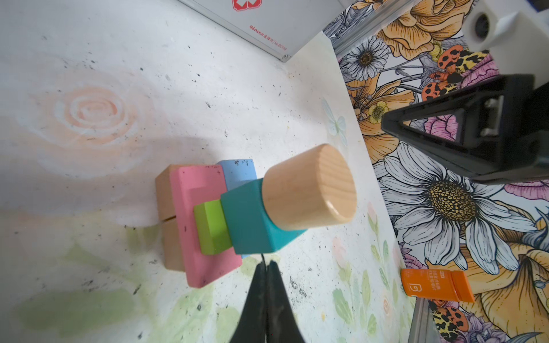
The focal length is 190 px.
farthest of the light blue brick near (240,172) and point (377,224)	Point (377,224).
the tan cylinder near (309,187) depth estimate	2.6 in.
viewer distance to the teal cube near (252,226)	3.4 in.
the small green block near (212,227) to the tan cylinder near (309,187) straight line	2.2 in.
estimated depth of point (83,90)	4.9 in.
